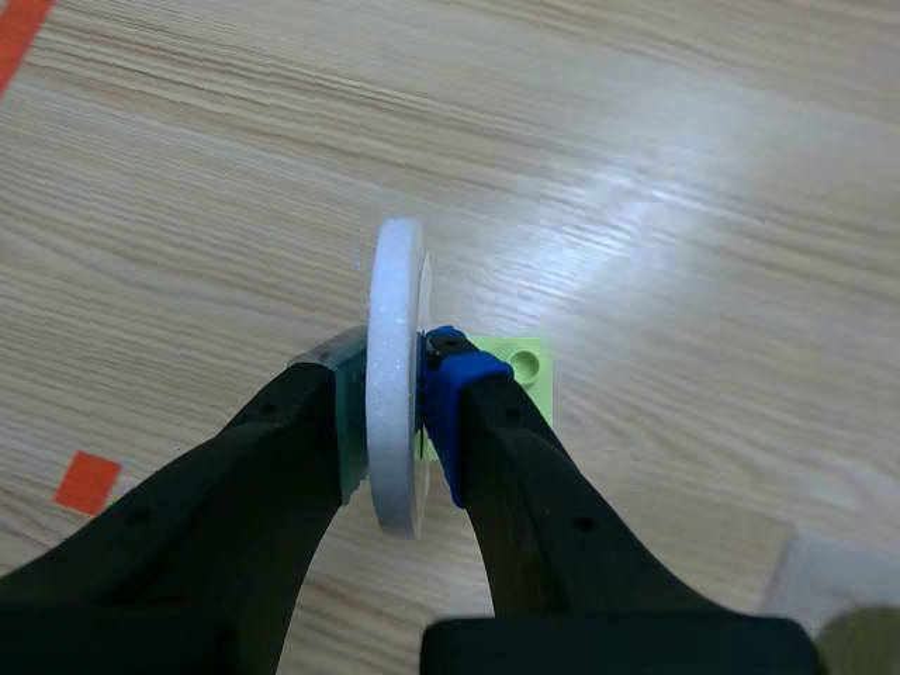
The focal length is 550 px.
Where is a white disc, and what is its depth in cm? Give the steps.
Location: (401, 273)
Edges: (396, 534), (399, 220)
Size in the image = sqrt((399 - 396)^2 + (534 - 220)^2) = 314 px
True size: about 6.0 cm
Distance = focal length * true size / size in the image = 550 * 6.0 / 314 = 10.5 cm
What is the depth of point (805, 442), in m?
0.224
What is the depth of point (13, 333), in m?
0.221
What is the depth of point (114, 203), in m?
0.235
